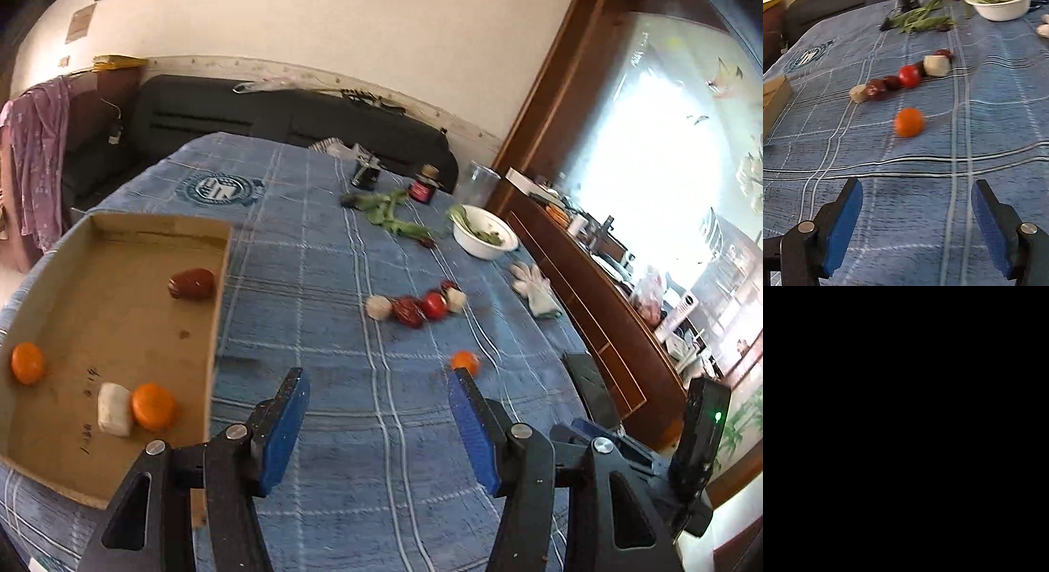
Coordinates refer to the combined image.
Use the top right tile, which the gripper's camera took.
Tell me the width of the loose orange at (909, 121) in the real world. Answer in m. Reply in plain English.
The loose orange at (909, 121) measures 0.033 m across.

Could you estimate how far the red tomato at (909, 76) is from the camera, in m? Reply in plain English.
The distance from the camera to the red tomato at (909, 76) is 0.294 m.

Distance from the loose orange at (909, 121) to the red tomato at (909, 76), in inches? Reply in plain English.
Straight-line distance, the red tomato at (909, 76) to the loose orange at (909, 121): 3.4 in.

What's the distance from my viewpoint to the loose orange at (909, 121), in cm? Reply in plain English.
From where the picture was taken, the loose orange at (909, 121) is about 23.1 cm away.

